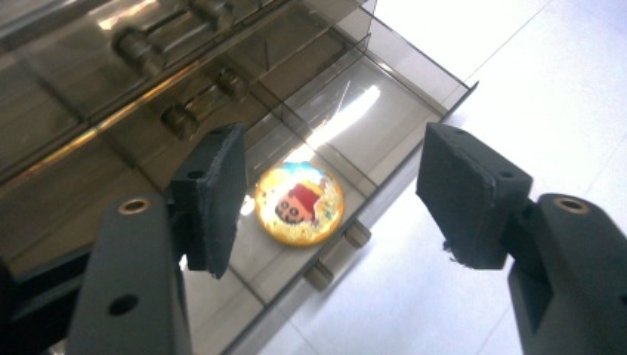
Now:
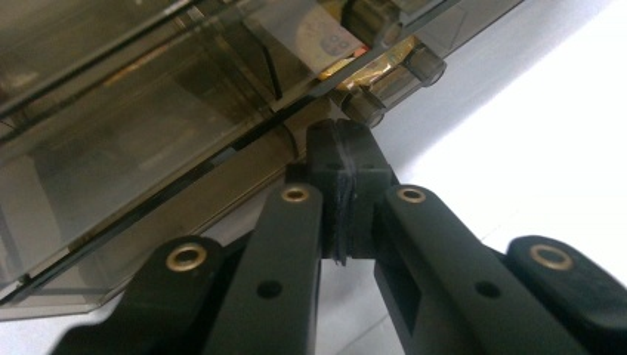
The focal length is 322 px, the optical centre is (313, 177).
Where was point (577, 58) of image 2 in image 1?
[357, 116]
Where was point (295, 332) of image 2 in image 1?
on the gripper
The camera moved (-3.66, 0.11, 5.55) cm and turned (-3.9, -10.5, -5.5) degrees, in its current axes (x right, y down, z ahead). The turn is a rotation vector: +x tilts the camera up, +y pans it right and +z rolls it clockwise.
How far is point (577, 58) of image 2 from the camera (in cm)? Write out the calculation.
Same point in image 1: (357, 116)
Lens distortion: small
With the camera's turn undone = (357, 116) rotated by (3.9, 10.5, 5.5) degrees = (428, 97)
Parallax in x = 428 − 577 = -149 px
Pixels from centre = 428 − 313 = 115 px
Depth = (focal length × move right − pixels from centre × move ahead) / parallax = (322 × (-3.66) − 115 × 5.55) / (-149) = (-1178.52 − 638.25) / (-149) = -1816.77 / (-149) = 12.2 cm
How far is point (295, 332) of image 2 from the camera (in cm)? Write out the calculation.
Same point in image 1: it moves with the camera, so can't triangulate
Depth by eye ≈ 4.5 cm
